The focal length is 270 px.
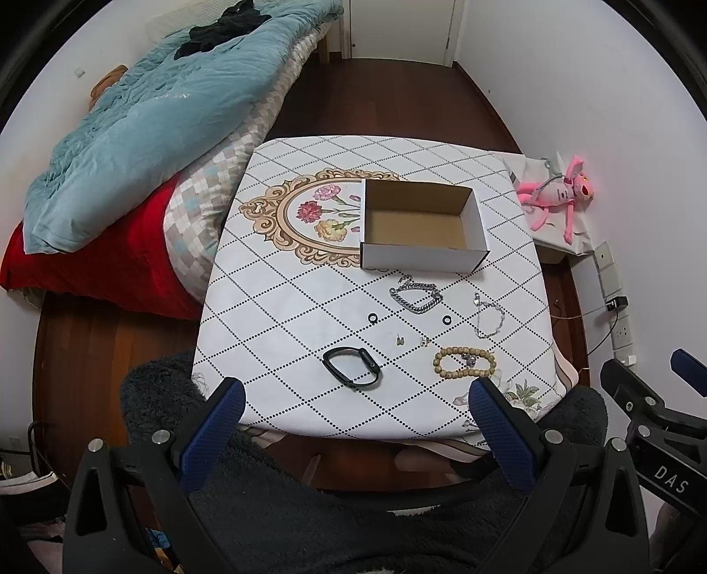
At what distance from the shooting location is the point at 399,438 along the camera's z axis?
1.064 feet

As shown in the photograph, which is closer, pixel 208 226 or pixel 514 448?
pixel 514 448

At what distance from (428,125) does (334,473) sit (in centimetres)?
158.9

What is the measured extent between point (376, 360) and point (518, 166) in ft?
3.14

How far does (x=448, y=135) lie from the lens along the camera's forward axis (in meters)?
1.17

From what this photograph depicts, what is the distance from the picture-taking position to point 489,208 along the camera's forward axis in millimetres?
446

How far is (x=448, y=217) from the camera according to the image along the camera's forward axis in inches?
16.98

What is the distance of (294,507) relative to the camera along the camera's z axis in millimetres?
236

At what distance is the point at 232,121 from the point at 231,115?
0.02m

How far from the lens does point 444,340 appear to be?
1.190ft

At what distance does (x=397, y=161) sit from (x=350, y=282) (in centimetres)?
28.1

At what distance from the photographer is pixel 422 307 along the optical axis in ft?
1.23

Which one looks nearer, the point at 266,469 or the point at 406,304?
the point at 266,469

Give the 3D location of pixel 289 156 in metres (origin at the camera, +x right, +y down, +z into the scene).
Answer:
(-0.138, -0.298, 0.493)

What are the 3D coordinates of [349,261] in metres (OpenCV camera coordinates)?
(-0.010, -0.058, 0.405)

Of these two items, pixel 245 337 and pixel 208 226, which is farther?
pixel 208 226

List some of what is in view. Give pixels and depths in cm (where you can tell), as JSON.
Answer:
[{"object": "bed", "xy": [132, 146]}, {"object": "open box", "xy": [420, 225], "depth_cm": 42.5}, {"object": "tabletop", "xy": [309, 274], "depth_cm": 39.8}]

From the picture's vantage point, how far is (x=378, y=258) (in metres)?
0.37
